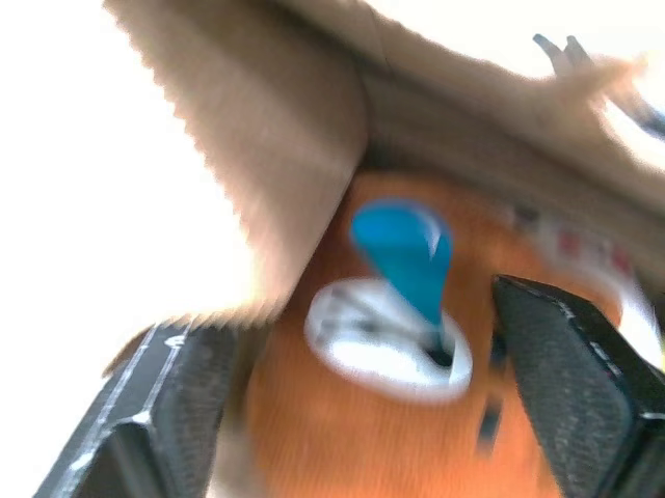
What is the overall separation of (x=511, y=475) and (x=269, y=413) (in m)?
0.05

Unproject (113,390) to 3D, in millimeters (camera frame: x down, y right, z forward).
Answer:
(22, -33, 62)

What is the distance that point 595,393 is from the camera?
0.07 meters

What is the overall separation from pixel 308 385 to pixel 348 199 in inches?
1.86

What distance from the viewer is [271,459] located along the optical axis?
88mm

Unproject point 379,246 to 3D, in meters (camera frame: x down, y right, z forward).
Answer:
(-0.001, 0.013, 0.103)

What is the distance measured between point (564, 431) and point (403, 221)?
0.06m

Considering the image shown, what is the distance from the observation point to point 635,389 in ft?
0.20

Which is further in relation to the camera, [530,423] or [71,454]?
[530,423]

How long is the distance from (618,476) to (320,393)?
5.5 centimetres

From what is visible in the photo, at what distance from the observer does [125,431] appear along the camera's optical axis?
5.8 centimetres

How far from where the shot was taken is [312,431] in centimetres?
8.9

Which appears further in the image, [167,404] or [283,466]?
[283,466]

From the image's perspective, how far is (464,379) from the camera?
94 mm

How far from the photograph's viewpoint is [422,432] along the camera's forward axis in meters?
0.09

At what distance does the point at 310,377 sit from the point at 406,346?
2.5cm

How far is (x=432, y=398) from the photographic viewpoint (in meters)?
0.09

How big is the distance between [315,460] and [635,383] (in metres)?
0.06

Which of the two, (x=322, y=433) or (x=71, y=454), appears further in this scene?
(x=322, y=433)

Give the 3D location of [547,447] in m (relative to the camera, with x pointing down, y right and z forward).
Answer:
(0.040, 0.044, 0.082)

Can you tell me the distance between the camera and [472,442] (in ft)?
0.29
